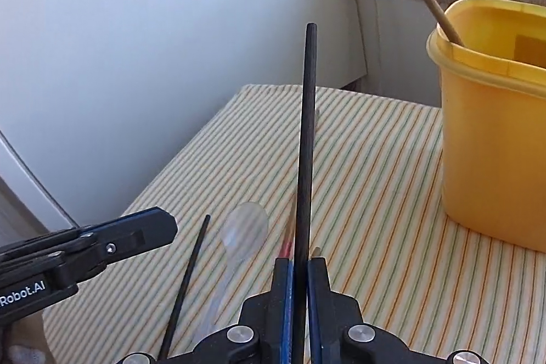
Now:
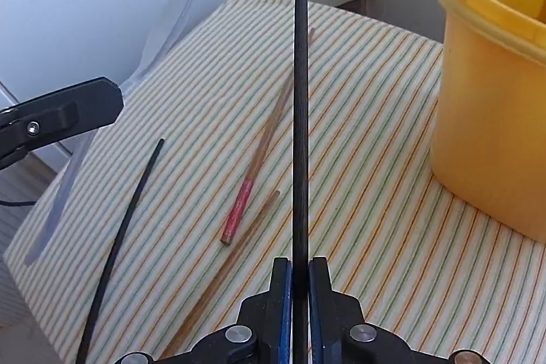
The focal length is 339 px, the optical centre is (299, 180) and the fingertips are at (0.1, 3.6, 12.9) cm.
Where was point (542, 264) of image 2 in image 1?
out of view
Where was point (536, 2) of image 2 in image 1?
[510, 49]
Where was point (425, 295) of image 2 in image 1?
[458, 319]
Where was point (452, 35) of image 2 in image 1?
[446, 85]
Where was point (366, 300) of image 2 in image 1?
[406, 331]
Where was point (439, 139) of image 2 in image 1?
[448, 182]
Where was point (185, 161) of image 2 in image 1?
[220, 235]
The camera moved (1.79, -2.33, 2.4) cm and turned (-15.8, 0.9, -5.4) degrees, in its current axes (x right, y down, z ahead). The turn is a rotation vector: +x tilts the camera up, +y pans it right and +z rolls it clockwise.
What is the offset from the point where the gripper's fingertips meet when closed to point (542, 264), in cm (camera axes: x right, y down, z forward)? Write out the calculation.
Match in image 1: out of view, so can't triangulate
Estimated depth ≈ 16.6 cm
Right of the camera ≈ 15.1 cm
Down from the camera ≈ 5.2 cm
Offset = (right, down, depth) − fingertips = (15.1, 5.2, 16.6) − (0.1, 3.6, 12.9) = (15.0, 1.6, 3.7) cm
Would the fingertips close on that exact spot? no
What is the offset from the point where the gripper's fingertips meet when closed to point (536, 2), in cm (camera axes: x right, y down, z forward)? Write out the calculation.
Match in image 1: (510, 49)
Lens distortion: too large to triangulate
Estimated depth ≈ 14.2 cm
Right of the camera ≈ 14.0 cm
Down from the camera ≈ -10.5 cm
Offset = (right, down, depth) − fingertips = (14.0, -10.5, 14.2) − (0.1, 3.6, 12.9) = (13.9, -14.1, 1.3) cm
Would the fingertips close on that exact spot? no
